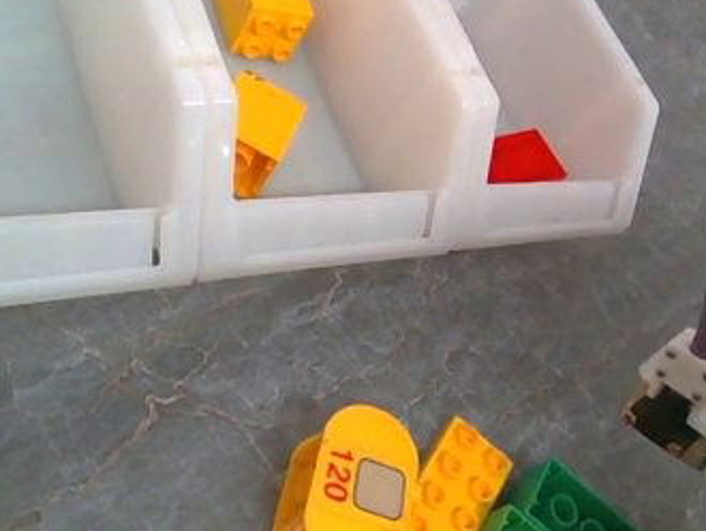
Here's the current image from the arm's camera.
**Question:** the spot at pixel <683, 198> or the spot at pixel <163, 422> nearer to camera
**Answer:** the spot at pixel <163, 422>

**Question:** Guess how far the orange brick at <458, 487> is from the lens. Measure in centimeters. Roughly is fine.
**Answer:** 33 cm

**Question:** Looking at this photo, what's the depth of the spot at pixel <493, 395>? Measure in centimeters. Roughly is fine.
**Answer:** 38 cm

